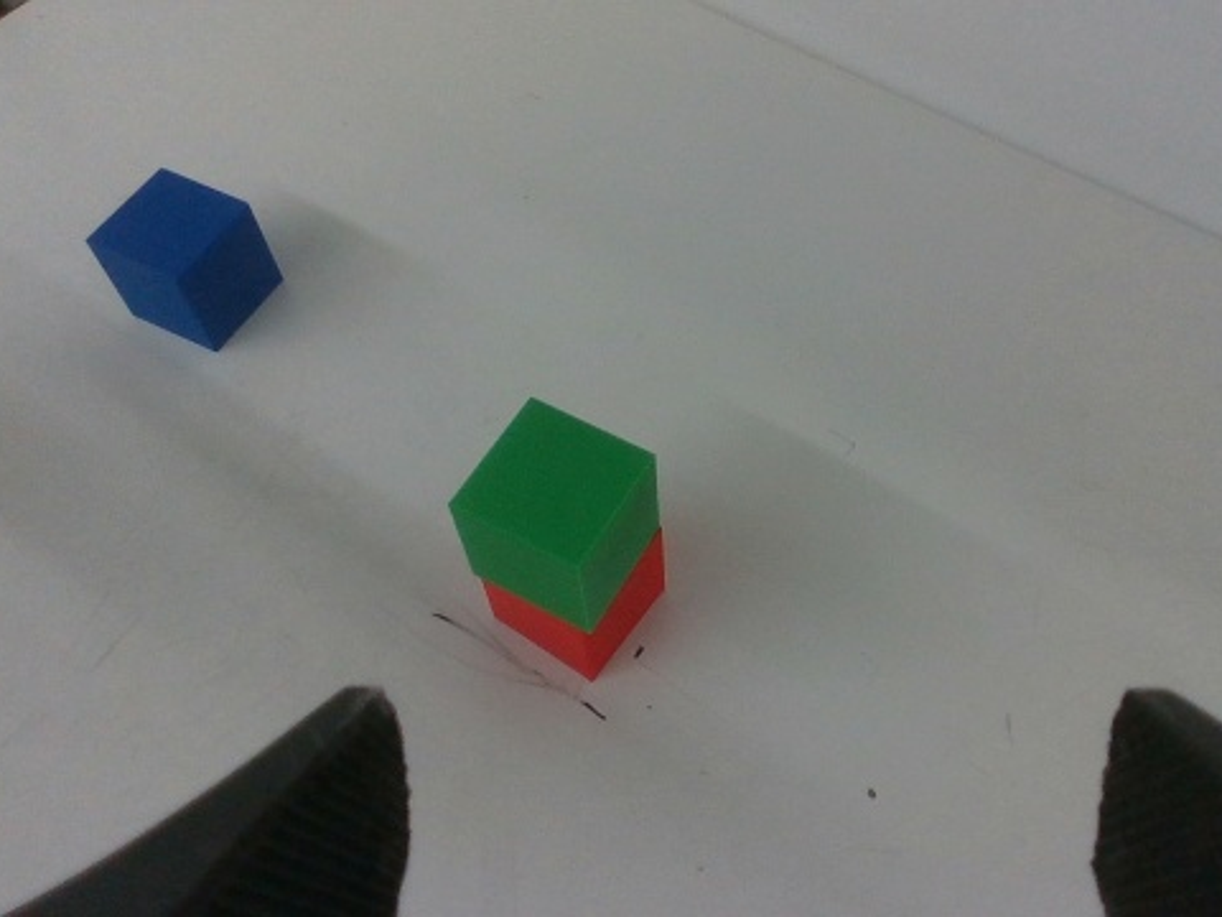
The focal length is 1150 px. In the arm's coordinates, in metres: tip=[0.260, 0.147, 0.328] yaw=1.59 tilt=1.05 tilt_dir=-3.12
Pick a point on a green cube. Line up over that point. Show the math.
Green cube: at (556, 497)
Going straight down, the gripper lands: below the image
Offset right in the image ≈ -0.055 m
Offset up in the image ≈ 0.185 m
Image right, in the arm's axes = (cos(yaw), sin(yaw)) = (cos(1.59), sin(1.59)) = (-0.019, 1.000)
Image up, in the arm's axes = (-sin(yaw), cos(yaw)) = (-1.000, -0.019)
Move = offset right × image right + offset up × image up = -0.055 × (-0.019, 1.000) + 0.185 × (-1.000, -0.019) = (-0.184, -0.059) m
Target = tip + move = (0.260, 0.147) + (-0.184, -0.059) = (0.076, 0.088) m
Length of the move = √((-0.184)² + (-0.059)²) = 0.193 m
Already lined up (within 0.02 m)? 0.193 ≥ 0.02, so no
